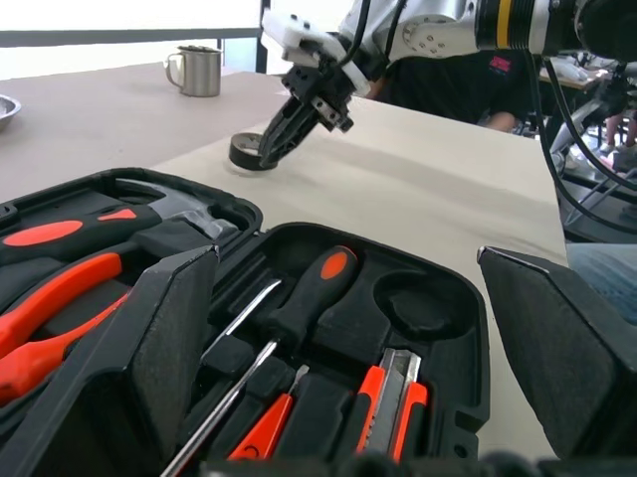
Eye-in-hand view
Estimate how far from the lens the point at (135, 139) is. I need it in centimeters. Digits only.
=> 45.4
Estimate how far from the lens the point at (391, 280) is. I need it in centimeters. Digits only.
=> 25.0
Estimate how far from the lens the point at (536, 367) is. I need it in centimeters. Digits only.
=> 7.5
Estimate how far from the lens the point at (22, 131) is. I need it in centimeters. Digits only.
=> 43.2
